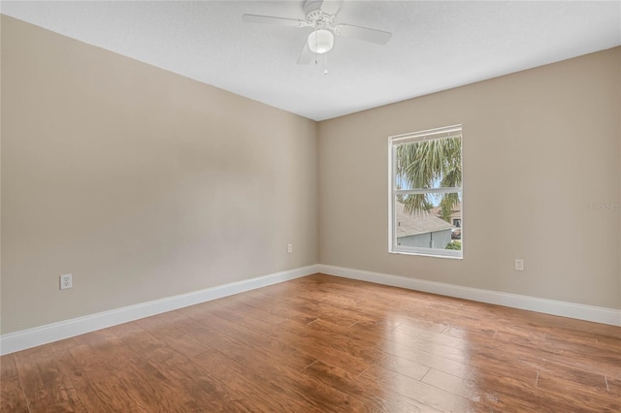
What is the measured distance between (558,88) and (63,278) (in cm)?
482

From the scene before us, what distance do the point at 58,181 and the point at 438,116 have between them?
3.96 metres

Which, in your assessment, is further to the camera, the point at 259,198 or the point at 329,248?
the point at 329,248

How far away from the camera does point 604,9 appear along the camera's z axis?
2.12 metres

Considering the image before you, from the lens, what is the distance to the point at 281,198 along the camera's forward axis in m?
4.35

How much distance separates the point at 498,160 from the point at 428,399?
2.66 metres

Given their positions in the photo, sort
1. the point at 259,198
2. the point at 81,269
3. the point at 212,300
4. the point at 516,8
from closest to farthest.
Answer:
the point at 516,8 < the point at 81,269 < the point at 212,300 < the point at 259,198

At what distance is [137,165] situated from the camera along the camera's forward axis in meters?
2.87

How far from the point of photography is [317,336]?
242cm

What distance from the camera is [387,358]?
206 centimetres

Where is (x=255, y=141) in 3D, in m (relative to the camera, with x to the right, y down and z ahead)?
(-0.74, -0.88, 3.99)

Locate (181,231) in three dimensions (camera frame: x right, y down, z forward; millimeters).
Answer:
(-1386, 267, 3182)

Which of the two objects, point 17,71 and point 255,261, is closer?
point 17,71

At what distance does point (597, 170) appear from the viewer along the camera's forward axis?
8.89ft

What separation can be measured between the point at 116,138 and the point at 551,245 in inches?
170

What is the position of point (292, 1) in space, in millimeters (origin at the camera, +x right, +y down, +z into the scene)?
(-124, -1420, 2043)

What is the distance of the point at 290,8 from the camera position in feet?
6.95

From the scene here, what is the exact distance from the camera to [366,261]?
14.2 feet

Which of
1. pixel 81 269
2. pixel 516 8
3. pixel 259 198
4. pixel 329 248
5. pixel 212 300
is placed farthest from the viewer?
pixel 329 248

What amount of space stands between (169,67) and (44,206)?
5.64 feet

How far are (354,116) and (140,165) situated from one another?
118 inches

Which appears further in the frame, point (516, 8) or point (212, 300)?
point (212, 300)

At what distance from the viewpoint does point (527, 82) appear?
3.06 meters
